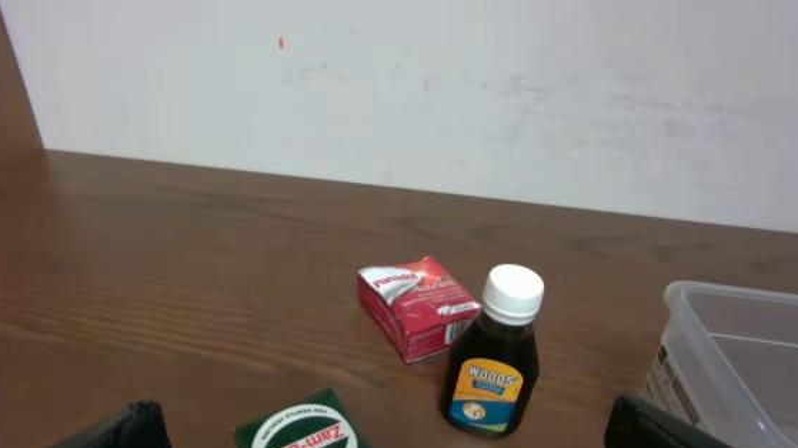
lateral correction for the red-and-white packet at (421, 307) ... right 3.4 cm
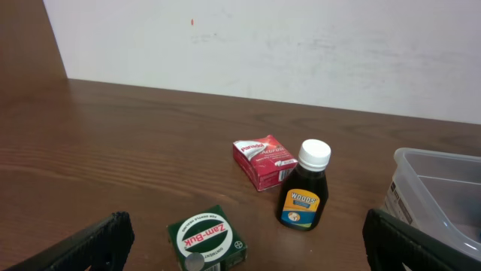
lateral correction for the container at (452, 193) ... right 25.6 cm
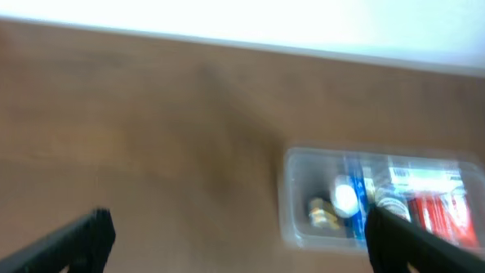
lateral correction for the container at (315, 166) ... right 14.4 cm
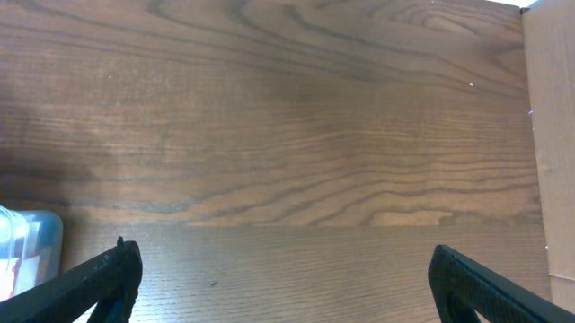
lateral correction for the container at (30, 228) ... left 21.5 cm
